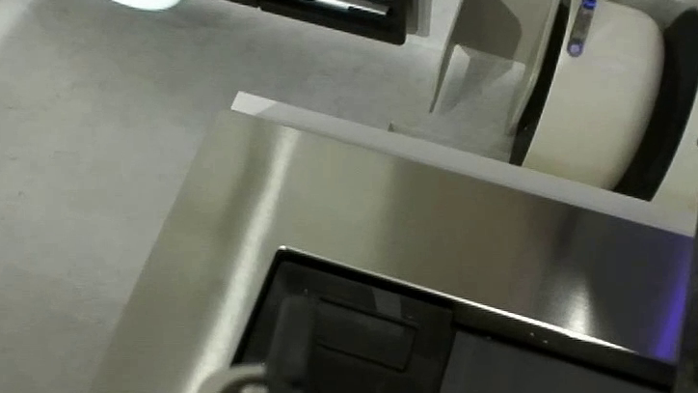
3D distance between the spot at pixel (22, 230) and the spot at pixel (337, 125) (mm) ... 773
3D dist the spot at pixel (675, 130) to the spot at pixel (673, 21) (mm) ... 234
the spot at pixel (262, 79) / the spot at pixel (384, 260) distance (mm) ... 812
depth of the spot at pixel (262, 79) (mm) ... 1158
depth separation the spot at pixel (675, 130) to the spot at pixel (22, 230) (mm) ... 292
